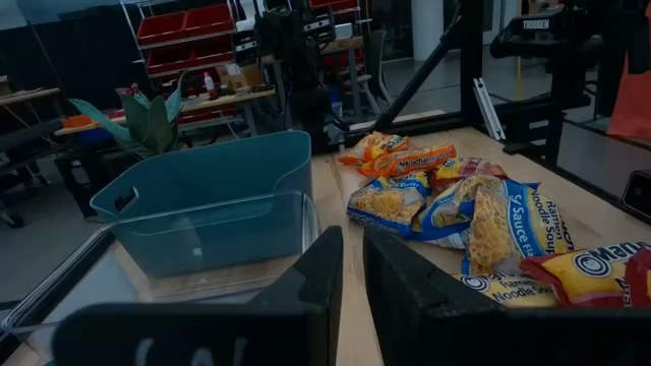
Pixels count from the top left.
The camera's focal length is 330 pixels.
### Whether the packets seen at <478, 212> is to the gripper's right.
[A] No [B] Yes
[B] Yes

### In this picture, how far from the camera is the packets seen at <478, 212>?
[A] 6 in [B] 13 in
[B] 13 in

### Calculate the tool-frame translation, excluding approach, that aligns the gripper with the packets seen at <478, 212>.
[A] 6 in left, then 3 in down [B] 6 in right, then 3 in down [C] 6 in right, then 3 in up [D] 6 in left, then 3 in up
[B] 6 in right, then 3 in down

